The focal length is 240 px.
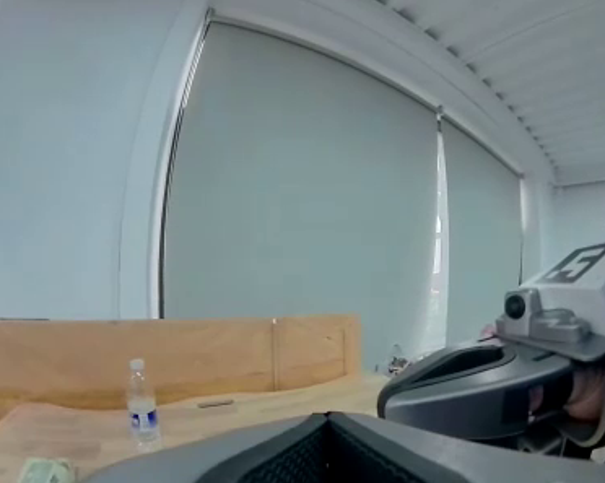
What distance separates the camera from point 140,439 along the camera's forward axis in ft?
1.347

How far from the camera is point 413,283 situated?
5.302 ft

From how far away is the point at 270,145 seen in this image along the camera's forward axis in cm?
126.9

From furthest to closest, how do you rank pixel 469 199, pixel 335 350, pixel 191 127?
pixel 469 199, pixel 191 127, pixel 335 350

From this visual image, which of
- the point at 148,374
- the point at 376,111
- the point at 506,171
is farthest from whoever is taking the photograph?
the point at 506,171

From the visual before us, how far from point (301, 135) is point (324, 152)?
0.510ft

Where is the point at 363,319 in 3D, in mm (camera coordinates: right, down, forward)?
(369, 470, 1401)

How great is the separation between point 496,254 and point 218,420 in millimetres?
2861

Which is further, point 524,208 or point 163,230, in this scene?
point 524,208

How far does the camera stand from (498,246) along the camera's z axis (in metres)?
2.210

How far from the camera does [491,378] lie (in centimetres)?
9.5

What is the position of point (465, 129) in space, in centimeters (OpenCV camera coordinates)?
(154.1, -117.4, 207.5)

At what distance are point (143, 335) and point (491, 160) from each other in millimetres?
3321

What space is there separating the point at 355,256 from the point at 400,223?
45.3 cm

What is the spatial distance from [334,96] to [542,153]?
326.8 cm

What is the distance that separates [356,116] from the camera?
1.534 m

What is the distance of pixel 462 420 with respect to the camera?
89mm

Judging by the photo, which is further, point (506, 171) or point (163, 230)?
point (506, 171)

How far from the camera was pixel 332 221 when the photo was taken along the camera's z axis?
4.510ft

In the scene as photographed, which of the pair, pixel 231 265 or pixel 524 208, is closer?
pixel 231 265

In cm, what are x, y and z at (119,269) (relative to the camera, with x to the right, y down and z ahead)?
(-62.4, 6.8, 75.0)

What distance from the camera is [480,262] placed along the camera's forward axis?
199.9 centimetres

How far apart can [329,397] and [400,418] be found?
79.4 centimetres
